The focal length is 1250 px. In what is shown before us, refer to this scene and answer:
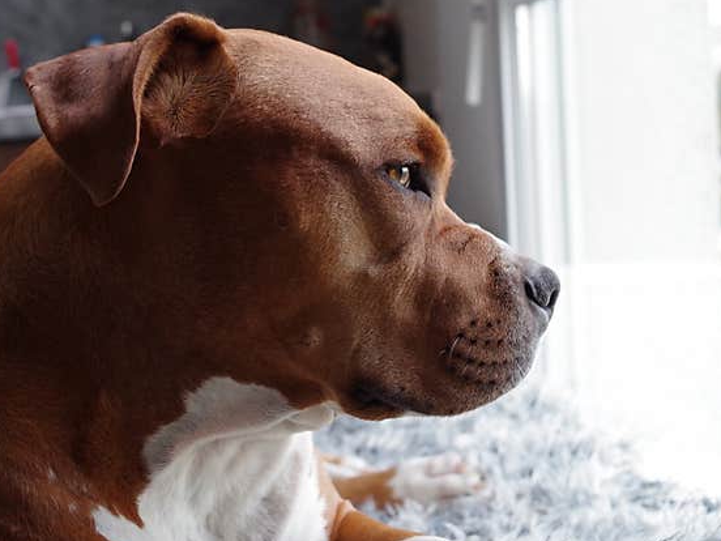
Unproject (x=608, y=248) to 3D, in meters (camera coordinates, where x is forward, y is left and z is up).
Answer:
(2.29, -0.45, 0.04)

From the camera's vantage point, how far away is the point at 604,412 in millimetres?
1738

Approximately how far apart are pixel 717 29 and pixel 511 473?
77 cm

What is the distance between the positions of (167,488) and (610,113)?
4.77 feet

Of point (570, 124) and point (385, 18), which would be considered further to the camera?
point (385, 18)

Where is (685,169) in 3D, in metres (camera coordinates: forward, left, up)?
(2.11, -0.54, 0.17)

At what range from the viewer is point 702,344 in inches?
81.7

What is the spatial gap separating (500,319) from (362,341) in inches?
5.1

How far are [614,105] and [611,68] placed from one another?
0.22 feet

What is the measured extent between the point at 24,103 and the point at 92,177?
9.09 ft

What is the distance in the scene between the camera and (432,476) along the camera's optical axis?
59.1 inches

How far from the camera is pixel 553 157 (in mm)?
2325

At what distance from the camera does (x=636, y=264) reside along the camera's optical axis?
7.37 feet

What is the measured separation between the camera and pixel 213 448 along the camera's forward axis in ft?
3.57

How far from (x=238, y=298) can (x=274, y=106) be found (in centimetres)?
16

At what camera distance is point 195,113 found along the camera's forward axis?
1006 millimetres

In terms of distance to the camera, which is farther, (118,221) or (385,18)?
(385,18)

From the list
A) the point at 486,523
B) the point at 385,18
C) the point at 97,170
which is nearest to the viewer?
the point at 97,170

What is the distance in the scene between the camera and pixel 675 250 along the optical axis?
7.03ft

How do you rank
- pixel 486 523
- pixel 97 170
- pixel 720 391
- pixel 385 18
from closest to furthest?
pixel 97 170, pixel 486 523, pixel 720 391, pixel 385 18

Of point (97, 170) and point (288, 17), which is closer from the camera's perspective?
point (97, 170)

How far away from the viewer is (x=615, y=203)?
89.9 inches

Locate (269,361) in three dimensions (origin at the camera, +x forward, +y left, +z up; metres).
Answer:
(1.02, 0.07, -0.07)
